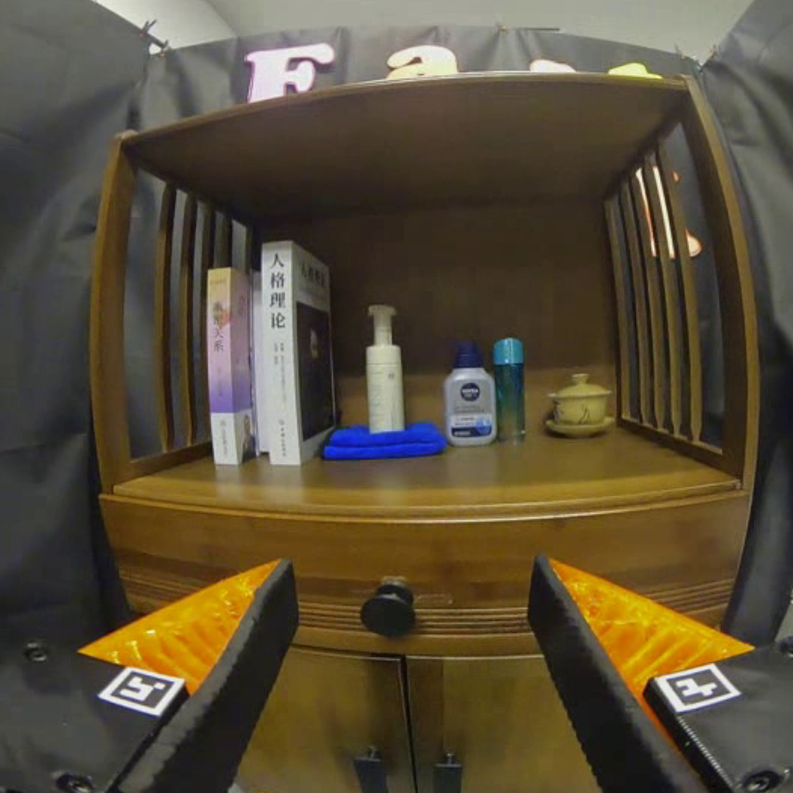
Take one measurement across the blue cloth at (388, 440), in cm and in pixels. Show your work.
Real span ≈ 13.0 cm
Edge pixels: (325, 444), (444, 438)
Span in pixels = √((444 − 325)² + (444 − 438)²) = 119 px
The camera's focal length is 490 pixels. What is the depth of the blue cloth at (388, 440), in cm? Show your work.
Distance = focal length × real span / span in pixels = 490 × 13.0 / 119 = 53.5 cm
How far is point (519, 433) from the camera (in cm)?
58.8
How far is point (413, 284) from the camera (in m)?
0.702
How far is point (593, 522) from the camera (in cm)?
32.2
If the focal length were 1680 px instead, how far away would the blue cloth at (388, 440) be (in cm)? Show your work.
Distance = focal length × real span / span in pixels = 1680 × 13.0 / 119 = 183.5 cm
